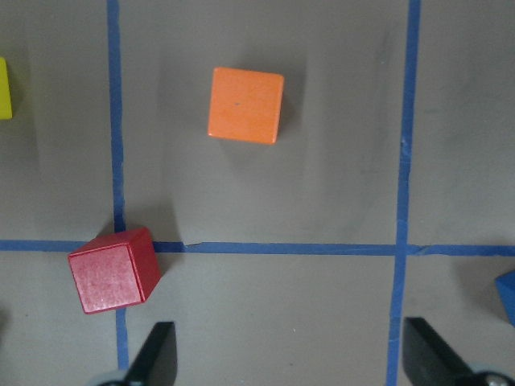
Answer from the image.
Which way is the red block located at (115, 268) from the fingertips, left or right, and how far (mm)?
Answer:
119 millimeters to the left
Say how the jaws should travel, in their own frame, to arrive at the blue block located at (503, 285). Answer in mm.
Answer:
198 millimeters to the right, then 40 millimeters down, then 159 millimeters forward
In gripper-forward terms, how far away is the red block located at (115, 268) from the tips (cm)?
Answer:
around 11.8 centimeters
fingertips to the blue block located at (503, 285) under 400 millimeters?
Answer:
yes
